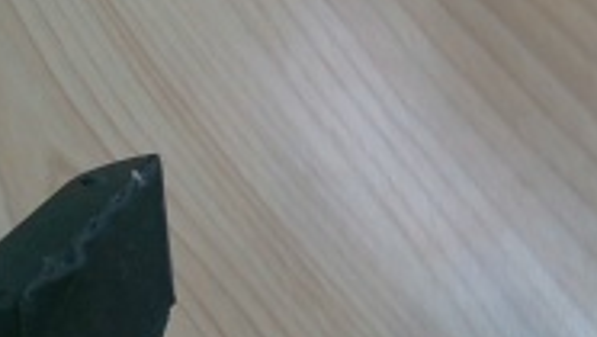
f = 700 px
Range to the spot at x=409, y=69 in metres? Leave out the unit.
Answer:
0.17
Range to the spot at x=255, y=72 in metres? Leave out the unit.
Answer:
0.18
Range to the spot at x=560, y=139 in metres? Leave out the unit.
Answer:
0.15
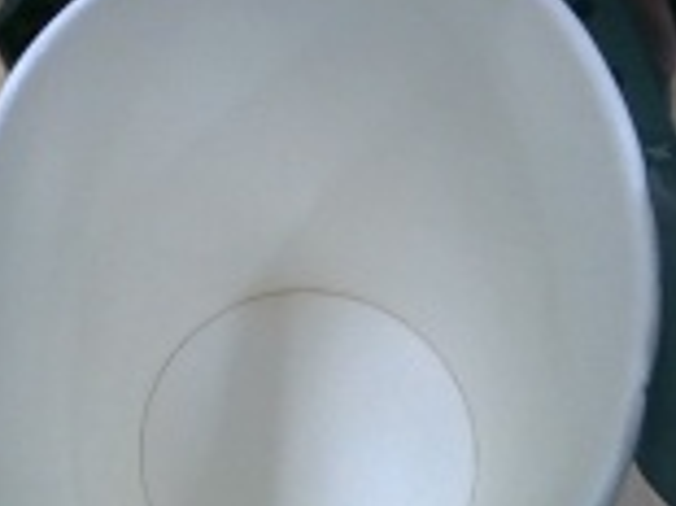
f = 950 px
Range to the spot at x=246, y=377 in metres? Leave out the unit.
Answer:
0.12
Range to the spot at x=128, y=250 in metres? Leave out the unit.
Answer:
0.11
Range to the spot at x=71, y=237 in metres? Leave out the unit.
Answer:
0.10
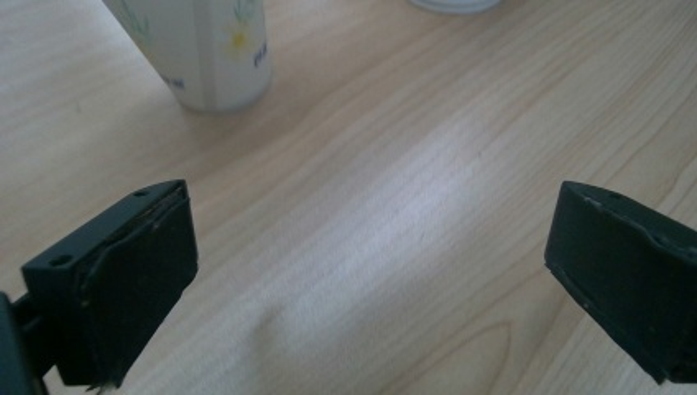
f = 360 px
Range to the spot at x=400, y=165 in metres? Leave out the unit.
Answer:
0.16
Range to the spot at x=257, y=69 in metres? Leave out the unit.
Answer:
0.17
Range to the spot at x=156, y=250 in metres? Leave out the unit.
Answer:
0.07
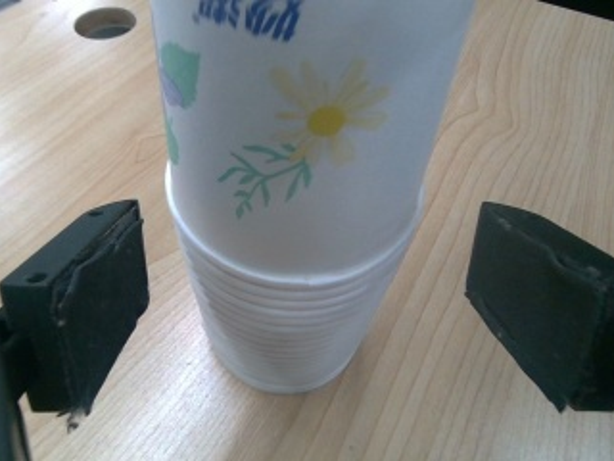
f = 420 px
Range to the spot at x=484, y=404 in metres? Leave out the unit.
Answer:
0.18
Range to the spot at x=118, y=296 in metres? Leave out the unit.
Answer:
0.09
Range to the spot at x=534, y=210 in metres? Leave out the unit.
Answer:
0.25
